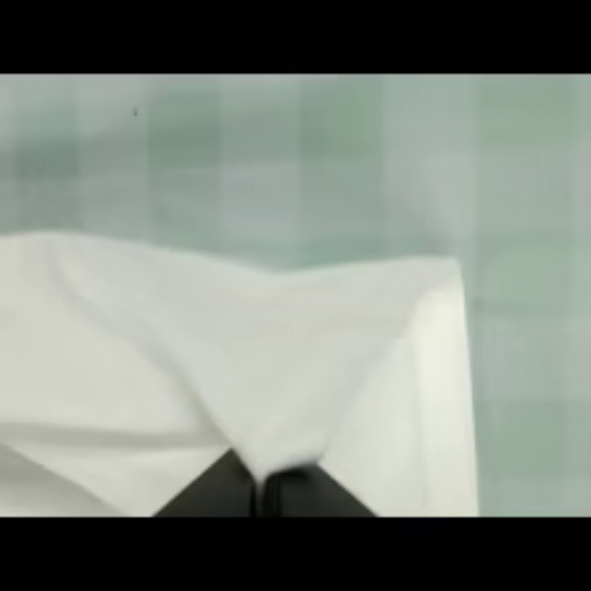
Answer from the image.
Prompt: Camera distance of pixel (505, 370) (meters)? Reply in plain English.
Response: Pixel (505, 370) lies at roughly 0.289 metres from the camera.

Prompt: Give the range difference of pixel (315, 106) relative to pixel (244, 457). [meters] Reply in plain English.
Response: Depth-wise, pixel (315, 106) exceeds pixel (244, 457) by 0.123 metres.

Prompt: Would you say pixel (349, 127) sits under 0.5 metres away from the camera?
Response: yes

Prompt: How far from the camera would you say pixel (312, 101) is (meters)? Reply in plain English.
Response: Pixel (312, 101) is at a depth of 0.295 metres.

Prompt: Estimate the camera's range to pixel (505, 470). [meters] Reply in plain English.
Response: The distance from the camera to pixel (505, 470) is 0.294 metres.

